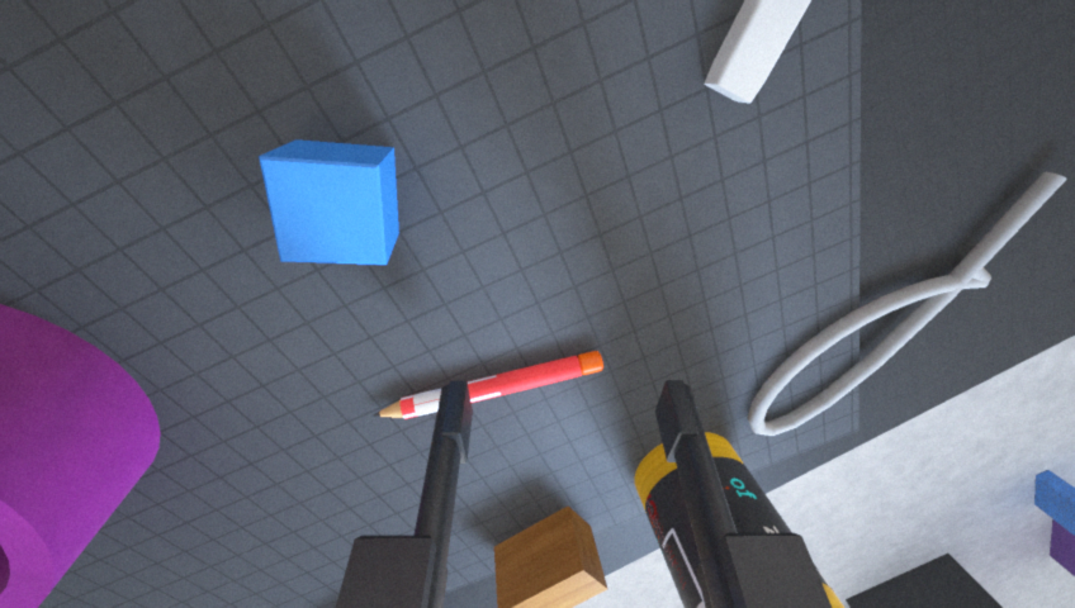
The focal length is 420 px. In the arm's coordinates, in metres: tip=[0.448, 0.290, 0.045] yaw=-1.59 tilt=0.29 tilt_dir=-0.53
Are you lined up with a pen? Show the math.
Pen: pixel (501, 384)
Spot straight below the gripper: (548, 340)
Error right in the image ~ -0.020 m
Error up in the image ~ -0.013 m
Image right, in the arm's axes = (cos(yaw), sin(yaw)) = (cos(-1.59), sin(-1.59)) = (-0.019, -1.000)
Image up, in the arm's axes = (-sin(yaw), cos(yaw)) = (1.000, -0.019)
Move = error right * image right + error up * image up = -0.020 * (-0.019, -1.000) + (-0.013) * (1.000, -0.019) = (-0.013, 0.020) m
Target = tip + move = (0.448, 0.290) + (-0.013, 0.020) = (0.435, 0.310) m
Length of the move = sqrt((-0.013)**2 + 0.020**2) = 0.024 m
Lined up (within 0.02 m)? 0.024 >= 0.02, so no
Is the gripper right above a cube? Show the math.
Cube: pixel (332, 202)
Spot straight below the gripper: (548, 340)
Error right in the image ~ -0.059 m
Error up in the image ~ 0.065 m
Image right, in the arm's axes = (cos(yaw), sin(yaw)) = (cos(-1.59), sin(-1.59)) = (-0.019, -1.000)
Image up, in the arm's axes = (-sin(yaw), cos(yaw)) = (1.000, -0.019)
Move = error right * image right + error up * image up = -0.059 * (-0.019, -1.000) + 0.065 * (1.000, -0.019) = (0.066, 0.058) m
Target = tip + move = (0.448, 0.290) + (0.066, 0.058) = (0.514, 0.348) m
Length of the move = sqrt(0.066**2 + 0.058**2) = 0.088 m
Lined up (within 0.02 m)? 0.088 >= 0.02, so no
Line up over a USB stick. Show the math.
USB stick: pixel (753, 46)
Spot straight below the gripper: (548, 340)
Error right in the image ~ 0.054 m
Error up in the image ~ 0.098 m
Image right, in the arm's axes = (cos(yaw), sin(yaw)) = (cos(-1.59), sin(-1.59)) = (-0.019, -1.000)
Image up, in the arm's axes = (-sin(yaw), cos(yaw)) = (1.000, -0.019)
Move = error right * image right + error up * image up = 0.054 * (-0.019, -1.000) + 0.098 * (1.000, -0.019) = (0.097, -0.056) m
Target = tip + move = (0.448, 0.290) + (0.097, -0.056) = (0.545, 0.234) m
Length of the move = sqrt(0.097**2 + (-0.056)**2) = 0.112 m
Lined up already (within 0.02 m)? 0.112 >= 0.02, so no
